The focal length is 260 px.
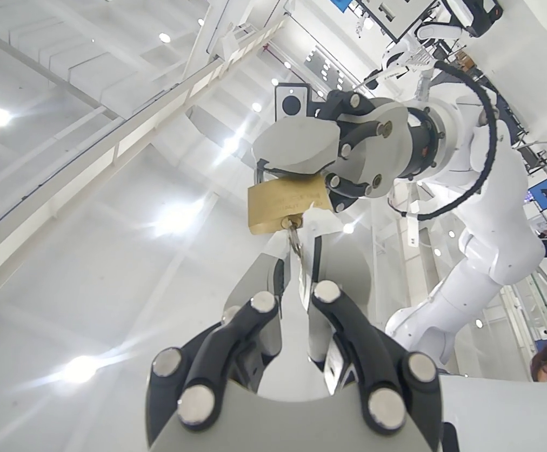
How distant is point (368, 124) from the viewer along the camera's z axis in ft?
0.568

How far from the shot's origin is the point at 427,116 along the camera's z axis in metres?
0.226

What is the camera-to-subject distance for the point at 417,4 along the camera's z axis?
5.509 feet

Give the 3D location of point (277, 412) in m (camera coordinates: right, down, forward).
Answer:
(0.002, 0.048, 0.065)

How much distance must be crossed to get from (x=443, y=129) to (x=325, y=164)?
16.1cm

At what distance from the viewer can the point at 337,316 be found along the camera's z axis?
76mm

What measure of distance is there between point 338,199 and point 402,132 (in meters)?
0.073

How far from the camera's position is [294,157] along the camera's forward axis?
0.146 meters

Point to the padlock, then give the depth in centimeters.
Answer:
(285,201), 14.6 centimeters

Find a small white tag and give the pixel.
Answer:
(304, 282)

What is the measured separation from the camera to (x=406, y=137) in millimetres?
205

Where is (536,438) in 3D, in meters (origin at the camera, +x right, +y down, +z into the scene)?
(0.367, 0.298, 0.300)

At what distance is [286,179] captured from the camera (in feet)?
0.505

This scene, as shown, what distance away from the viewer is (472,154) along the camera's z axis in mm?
271

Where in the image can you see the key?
(293, 238)
